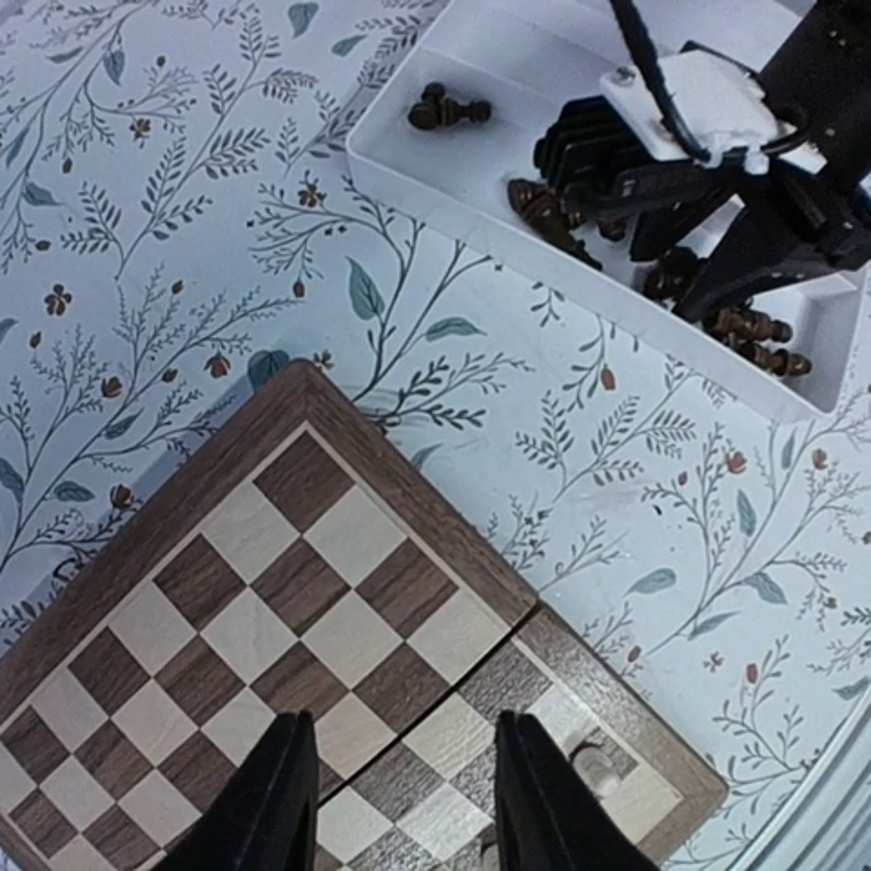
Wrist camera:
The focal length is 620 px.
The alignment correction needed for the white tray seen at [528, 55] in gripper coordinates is 6.9 cm to the right and 14.8 cm up.
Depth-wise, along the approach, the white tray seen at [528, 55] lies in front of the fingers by 30.7 cm.
